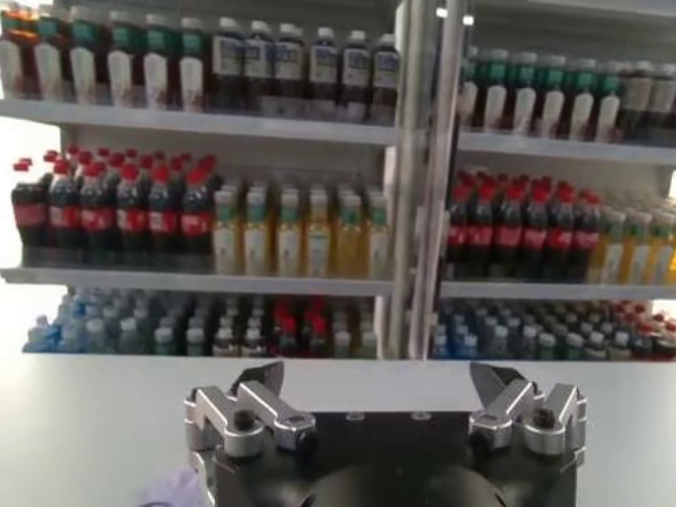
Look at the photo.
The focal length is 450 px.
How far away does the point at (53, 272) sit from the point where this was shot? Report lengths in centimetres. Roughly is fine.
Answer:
103 cm, roughly.
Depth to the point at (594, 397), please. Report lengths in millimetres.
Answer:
Looks like 532 mm.
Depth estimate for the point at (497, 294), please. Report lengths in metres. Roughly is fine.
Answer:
The depth is 1.12 m.
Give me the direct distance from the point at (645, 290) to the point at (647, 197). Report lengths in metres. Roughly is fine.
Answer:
0.39 m or so.
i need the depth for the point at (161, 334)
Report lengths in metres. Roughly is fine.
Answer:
1.10 m from the camera.
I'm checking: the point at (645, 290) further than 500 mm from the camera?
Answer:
yep
